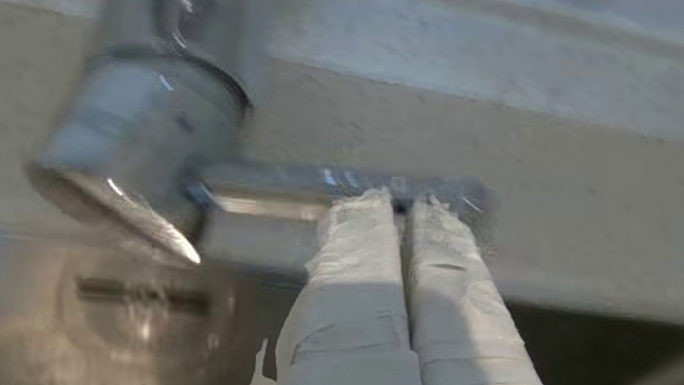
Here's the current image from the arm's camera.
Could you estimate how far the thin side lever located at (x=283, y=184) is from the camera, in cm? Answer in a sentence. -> Seen from the camera, the thin side lever located at (x=283, y=184) lies at a depth of 17.8 centimeters.
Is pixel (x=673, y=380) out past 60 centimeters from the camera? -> no
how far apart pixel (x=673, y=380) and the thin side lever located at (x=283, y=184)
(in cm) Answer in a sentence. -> Measured in 3D, the distance from pixel (x=673, y=380) to the thin side lever located at (x=283, y=184) is 24.6 centimeters.
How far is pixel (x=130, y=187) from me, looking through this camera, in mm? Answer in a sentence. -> The depth of pixel (x=130, y=187) is 164 millimeters.
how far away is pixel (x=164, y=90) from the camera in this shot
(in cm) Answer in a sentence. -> Pixel (x=164, y=90) is at a depth of 17.3 centimeters.
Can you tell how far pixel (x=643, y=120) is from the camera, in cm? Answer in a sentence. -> Pixel (x=643, y=120) sits 33.2 centimeters from the camera.
